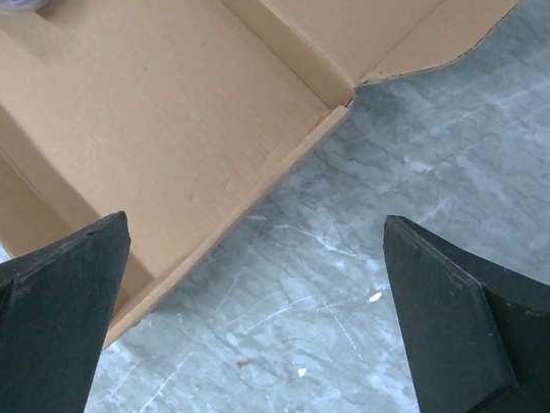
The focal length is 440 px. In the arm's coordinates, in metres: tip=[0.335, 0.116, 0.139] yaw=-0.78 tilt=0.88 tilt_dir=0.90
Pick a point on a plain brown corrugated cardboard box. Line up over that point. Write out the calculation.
Plain brown corrugated cardboard box: at (143, 99)
Going straight down, the gripper lands at: (293, 202)
Error right in the picture: about -0.099 m
Error up in the picture: about 0.067 m
Picture right, in the arm's axes = (cos(yaw), sin(yaw)) = (cos(-0.78), sin(-0.78)) = (0.711, -0.703)
Picture up, in the arm's axes = (-sin(yaw), cos(yaw)) = (0.703, 0.711)
Move = error right * picture right + error up * picture up = -0.099 * (0.711, -0.703) + 0.067 * (0.703, 0.711) = (-0.023, 0.117) m
New position = tip + move = (0.335, 0.116) + (-0.023, 0.117) = (0.312, 0.233) m
Distance to move = sqrt((-0.023)^2 + 0.117^2) = 0.119 m
Lined up before the move (within 0.02 m)? 0.119 >= 0.02, so no
